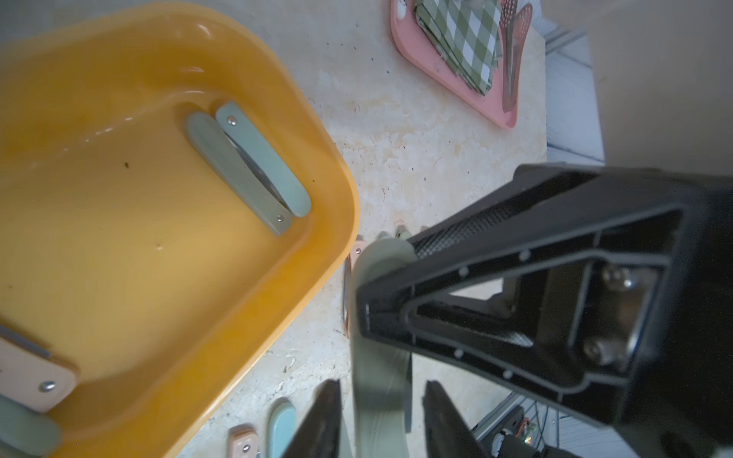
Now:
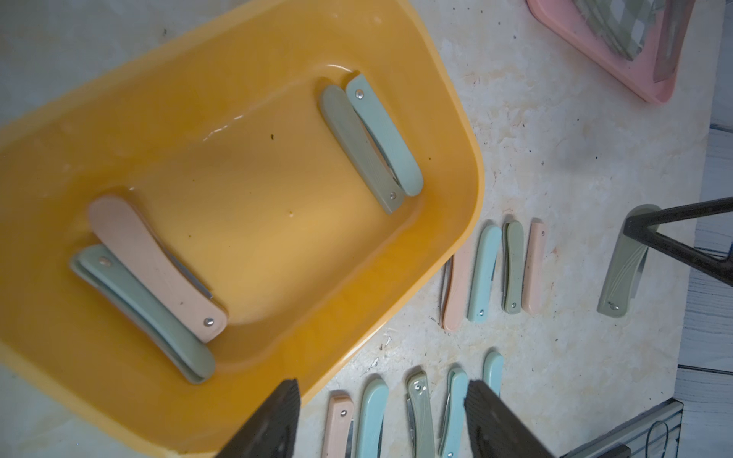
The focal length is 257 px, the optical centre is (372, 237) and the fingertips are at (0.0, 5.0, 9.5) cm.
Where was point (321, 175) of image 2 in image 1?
[194, 203]
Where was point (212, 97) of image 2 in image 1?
[26, 125]
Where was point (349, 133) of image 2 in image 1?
[223, 160]
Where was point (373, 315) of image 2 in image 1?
[258, 340]
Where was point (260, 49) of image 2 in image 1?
[90, 75]
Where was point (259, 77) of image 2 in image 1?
[97, 103]
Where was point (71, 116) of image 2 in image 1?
out of view
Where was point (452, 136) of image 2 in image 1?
[327, 161]
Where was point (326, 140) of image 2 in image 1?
[197, 167]
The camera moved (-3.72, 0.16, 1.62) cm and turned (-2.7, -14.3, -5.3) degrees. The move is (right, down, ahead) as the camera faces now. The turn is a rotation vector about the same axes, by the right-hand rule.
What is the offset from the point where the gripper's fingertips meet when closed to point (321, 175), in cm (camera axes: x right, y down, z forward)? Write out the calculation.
Match in image 1: (194, 203)
Lens distortion: small
With the camera's turn undone = (194, 203) rotated by (2.7, 14.3, 5.3) degrees = (279, 184)
Parallax in x = 279 − 321 = -42 px
Pixels from centre = 279 − 372 = -93 px
Depth = (focal length × move right − pixels from centre × move ahead) ÷ parallax = (257 × (-3.72) − (-93) × 1.62) ÷ (-42) = (-956.04 − (-150.66)) ÷ (-42) = -805.38 ÷ (-42) = 19.2 cm
Right of the camera ≈ -3.8 cm
Down from the camera ≈ -4.4 cm
From the fingertips = (right, down, depth) − fingertips = (-3.8, -4.4, 19.2) − (0.0, 5.0, 9.5) = (-3.8, -9.4, 9.7) cm
If I closed now, would that point be between the fingertips? no
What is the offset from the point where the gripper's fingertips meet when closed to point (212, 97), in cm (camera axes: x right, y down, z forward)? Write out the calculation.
Match in image 1: (26, 125)
Lens distortion: small
With the camera's turn undone = (26, 125) rotated by (2.7, 14.3, 5.3) degrees = (167, 116)
Parallax in x = 167 − 212 = -45 px
Pixels from centre = 167 − 372 = -205 px
Depth = (focal length × move right − pixels from centre × move ahead) ÷ parallax = (257 × (-3.72) − (-205) × 1.62) ÷ (-45) = (-956.04 − (-332.1)) ÷ (-45) = -623.94 ÷ (-45) = 13.9 cm
Right of the camera ≈ -8.7 cm
Down from the camera ≈ -7.1 cm
From the fingertips = (right, down, depth) − fingertips = (-8.7, -7.1, 13.9) − (0.0, 5.0, 9.5) = (-8.7, -12.1, 4.4) cm
If I closed now, would that point be between the fingertips? no
